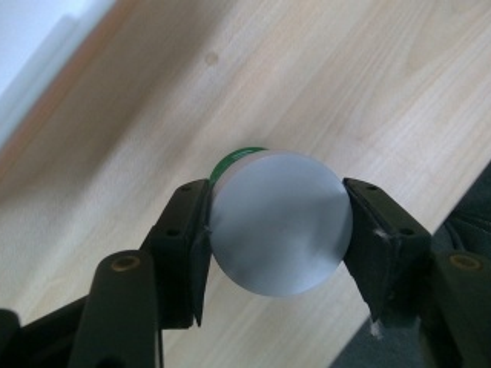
width of the small round container in scene:
4.0 cm.
lens-to-small round container distance:
9.0 cm.
